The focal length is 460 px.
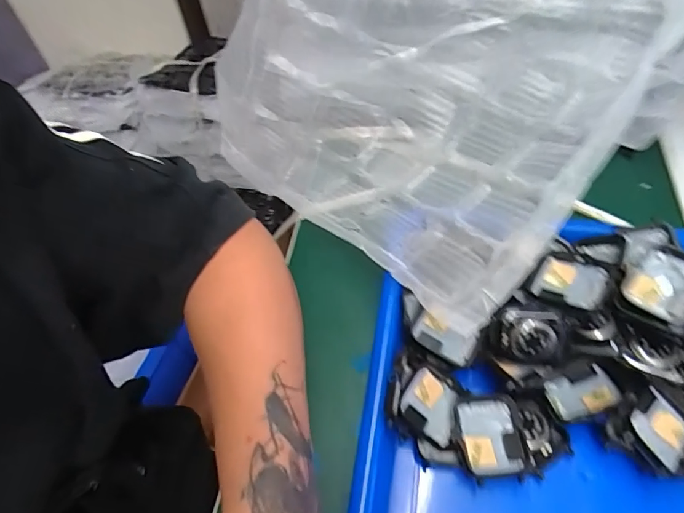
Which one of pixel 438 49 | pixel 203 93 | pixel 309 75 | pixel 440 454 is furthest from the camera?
pixel 203 93

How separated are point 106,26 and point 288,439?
1356mm

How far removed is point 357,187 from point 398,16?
13.1 cm

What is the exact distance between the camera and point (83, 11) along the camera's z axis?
1195mm

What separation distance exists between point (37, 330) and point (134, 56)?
1.20m

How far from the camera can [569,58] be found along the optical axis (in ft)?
1.09

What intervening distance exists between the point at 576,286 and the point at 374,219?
0.468 feet

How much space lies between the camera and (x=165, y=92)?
957mm

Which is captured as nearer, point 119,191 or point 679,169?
point 119,191

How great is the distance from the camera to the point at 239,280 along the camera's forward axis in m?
0.28

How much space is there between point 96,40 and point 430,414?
138.9 cm

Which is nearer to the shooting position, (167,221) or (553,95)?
(167,221)

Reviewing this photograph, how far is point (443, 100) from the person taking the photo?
0.38m

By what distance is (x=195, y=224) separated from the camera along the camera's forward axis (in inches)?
11.46

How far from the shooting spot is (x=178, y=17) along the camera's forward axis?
117.8cm

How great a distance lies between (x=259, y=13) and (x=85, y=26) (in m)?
1.12

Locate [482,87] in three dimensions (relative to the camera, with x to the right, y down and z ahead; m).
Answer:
(0.111, -0.134, 0.366)

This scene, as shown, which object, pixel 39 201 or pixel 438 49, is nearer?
pixel 39 201

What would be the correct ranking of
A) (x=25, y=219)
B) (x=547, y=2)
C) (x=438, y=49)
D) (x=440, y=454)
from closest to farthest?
1. (x=25, y=219)
2. (x=440, y=454)
3. (x=547, y=2)
4. (x=438, y=49)

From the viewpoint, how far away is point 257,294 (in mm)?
278

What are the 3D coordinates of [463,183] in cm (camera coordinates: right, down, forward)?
(9.0, -5.4, 34.1)

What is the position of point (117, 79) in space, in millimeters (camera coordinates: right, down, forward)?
(-511, -403, 1050)

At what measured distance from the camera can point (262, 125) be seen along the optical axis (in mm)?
430
